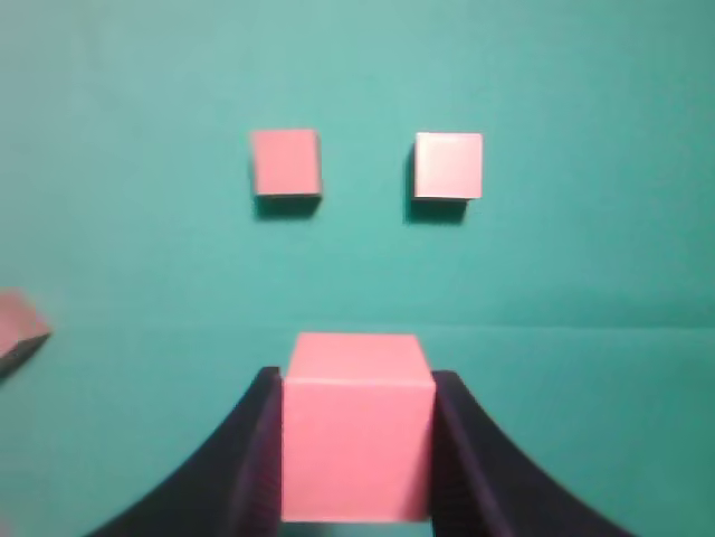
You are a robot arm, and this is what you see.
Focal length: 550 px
The segment joining the point at x=186, y=60 and the table located at x=581, y=270 has a length of 240 mm.
From the viewpoint of this photo, the table located at x=581, y=270 is 298 mm away.
The camera depth at the point at x=694, y=28 is 294 mm.
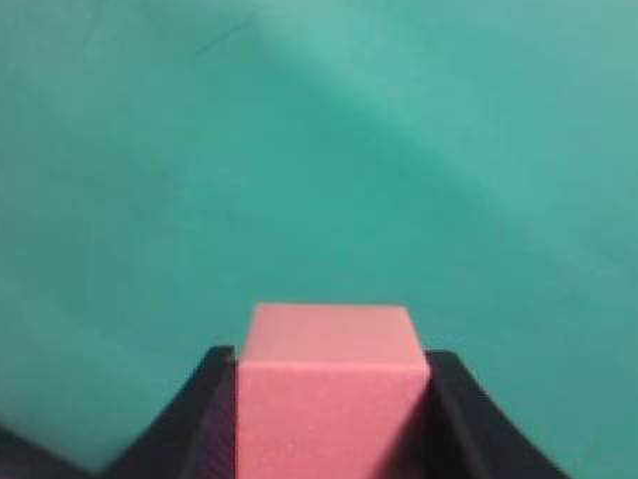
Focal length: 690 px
The segment joining the ninth cube located at x=328, y=440 and the point at x=451, y=283 has a length of 152 mm.
From the viewpoint of this photo, the point at x=361, y=409 is 109 mm away.
The camera depth at the ninth cube located at x=328, y=440 is 109 mm.
